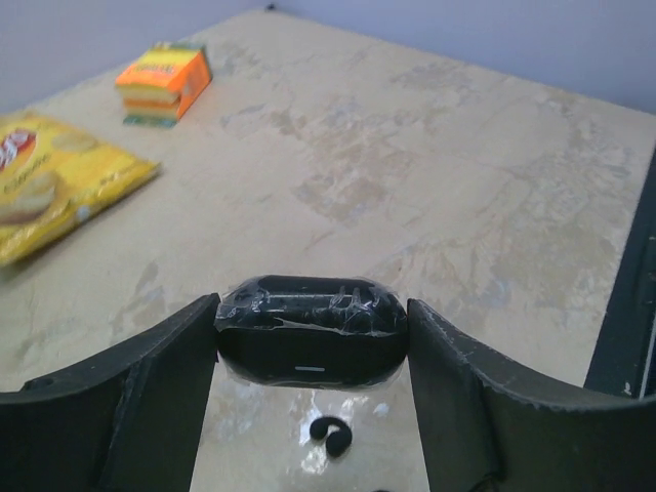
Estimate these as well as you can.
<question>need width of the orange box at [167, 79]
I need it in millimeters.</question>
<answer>The estimated width of the orange box at [167, 79] is 116 mm.</answer>
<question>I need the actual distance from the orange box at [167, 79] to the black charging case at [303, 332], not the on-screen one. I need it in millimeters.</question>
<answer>The direct distance between the orange box at [167, 79] and the black charging case at [303, 332] works out to 460 mm.</answer>
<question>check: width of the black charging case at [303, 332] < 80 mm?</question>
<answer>Yes</answer>
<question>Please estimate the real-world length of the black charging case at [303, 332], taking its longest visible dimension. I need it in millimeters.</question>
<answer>From one end to the other, the black charging case at [303, 332] is roughly 62 mm.</answer>
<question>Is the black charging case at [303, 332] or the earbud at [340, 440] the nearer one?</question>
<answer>Measured from the camera, the closer of the black charging case at [303, 332] and the earbud at [340, 440] is the black charging case.</answer>
